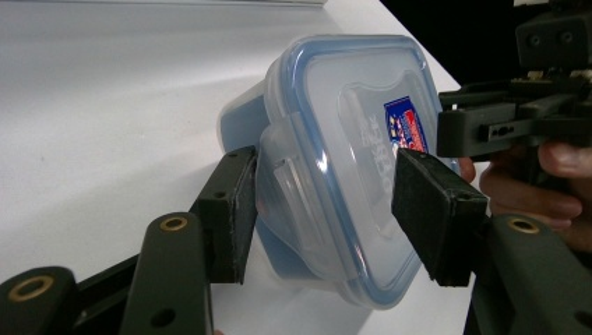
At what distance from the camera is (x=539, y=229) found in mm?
64

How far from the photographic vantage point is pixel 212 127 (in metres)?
0.156

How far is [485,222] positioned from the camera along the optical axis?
0.068m

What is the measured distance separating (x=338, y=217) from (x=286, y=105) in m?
0.038

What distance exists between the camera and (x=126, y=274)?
0.068m

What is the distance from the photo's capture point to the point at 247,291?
0.400 ft

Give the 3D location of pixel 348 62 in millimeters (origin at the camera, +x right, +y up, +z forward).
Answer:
(20, 40, 114)

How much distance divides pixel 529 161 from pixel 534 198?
0.96 inches

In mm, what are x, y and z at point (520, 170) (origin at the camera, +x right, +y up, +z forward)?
(153, -3, 203)

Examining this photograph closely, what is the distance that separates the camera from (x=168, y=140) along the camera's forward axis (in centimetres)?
13.8

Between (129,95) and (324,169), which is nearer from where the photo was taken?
(324,169)

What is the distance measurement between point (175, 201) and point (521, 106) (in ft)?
0.547

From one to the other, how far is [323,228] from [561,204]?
17.8 centimetres

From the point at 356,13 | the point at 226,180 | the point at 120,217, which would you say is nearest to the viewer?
the point at 226,180

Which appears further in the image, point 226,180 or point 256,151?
point 256,151

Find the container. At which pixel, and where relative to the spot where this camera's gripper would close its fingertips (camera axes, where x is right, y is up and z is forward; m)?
(335, 140), offset (0.003, 0.015, -0.013)

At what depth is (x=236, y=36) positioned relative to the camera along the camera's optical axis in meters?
0.209

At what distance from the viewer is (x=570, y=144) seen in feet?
0.479
